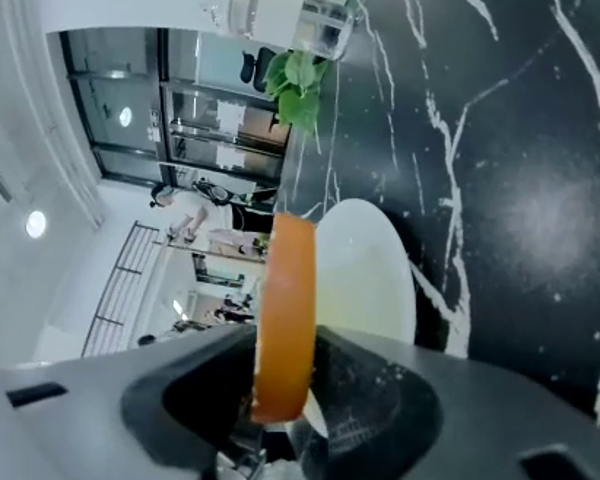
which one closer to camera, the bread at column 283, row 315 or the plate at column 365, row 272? the bread
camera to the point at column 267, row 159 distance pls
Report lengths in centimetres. 390.7 cm
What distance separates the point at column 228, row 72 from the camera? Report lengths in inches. 101.4 in
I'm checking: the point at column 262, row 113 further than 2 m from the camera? yes
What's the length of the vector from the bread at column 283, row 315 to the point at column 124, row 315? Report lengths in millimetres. 5361 mm
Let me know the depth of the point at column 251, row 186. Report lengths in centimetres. 418.7 cm
